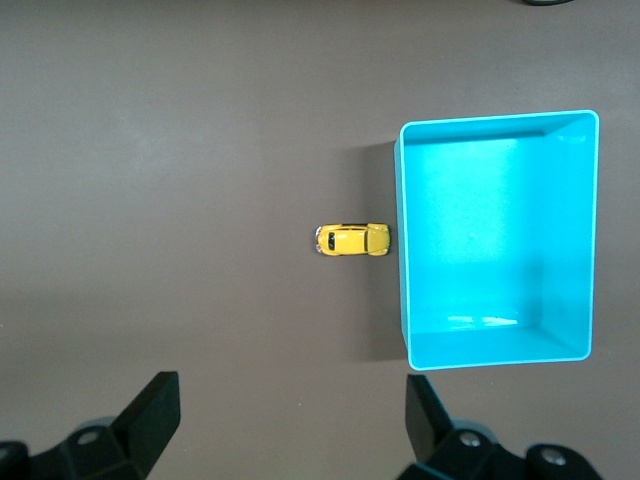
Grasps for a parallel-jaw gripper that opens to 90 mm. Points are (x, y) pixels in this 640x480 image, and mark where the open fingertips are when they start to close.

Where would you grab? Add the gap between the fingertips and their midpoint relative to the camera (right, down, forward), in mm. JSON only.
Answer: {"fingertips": [[353, 218], [353, 257]], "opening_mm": 59, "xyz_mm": [46, -5, 581]}

